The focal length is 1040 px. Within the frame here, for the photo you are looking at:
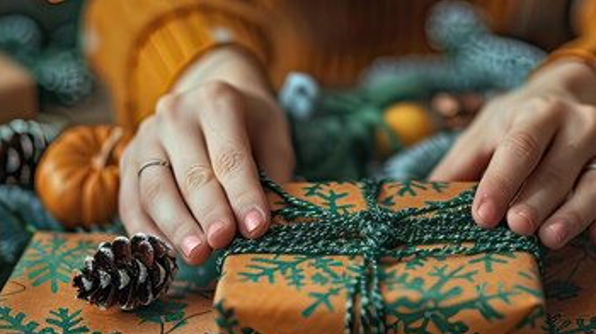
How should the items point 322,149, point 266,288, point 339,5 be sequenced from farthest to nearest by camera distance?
point 339,5 → point 322,149 → point 266,288

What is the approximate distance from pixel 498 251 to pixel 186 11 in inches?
17.8

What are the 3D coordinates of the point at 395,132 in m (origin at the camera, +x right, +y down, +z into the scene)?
(0.08, -0.03, 0.89)

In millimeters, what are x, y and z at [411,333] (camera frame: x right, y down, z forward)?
(63, 93, 573)

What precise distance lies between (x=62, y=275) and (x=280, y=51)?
0.50 metres

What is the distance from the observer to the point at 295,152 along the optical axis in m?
0.85

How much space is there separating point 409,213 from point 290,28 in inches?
22.6

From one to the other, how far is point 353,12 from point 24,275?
1.94ft

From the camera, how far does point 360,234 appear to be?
0.64m

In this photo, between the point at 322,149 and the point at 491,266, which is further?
the point at 322,149

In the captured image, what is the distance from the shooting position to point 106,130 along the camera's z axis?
84cm

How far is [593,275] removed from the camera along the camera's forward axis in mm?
677

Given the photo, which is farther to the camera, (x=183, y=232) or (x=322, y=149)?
(x=322, y=149)

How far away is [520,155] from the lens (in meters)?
0.67

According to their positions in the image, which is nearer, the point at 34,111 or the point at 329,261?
the point at 329,261

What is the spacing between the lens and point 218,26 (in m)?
0.94

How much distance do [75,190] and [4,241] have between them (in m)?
0.07

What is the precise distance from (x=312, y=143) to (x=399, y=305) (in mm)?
307

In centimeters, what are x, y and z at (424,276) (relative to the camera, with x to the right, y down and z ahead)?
(7, 6, 59)

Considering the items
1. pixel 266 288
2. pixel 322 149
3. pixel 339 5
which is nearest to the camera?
pixel 266 288

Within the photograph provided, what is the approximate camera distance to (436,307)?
57cm

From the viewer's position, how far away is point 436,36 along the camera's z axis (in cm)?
106

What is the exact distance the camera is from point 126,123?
97 centimetres
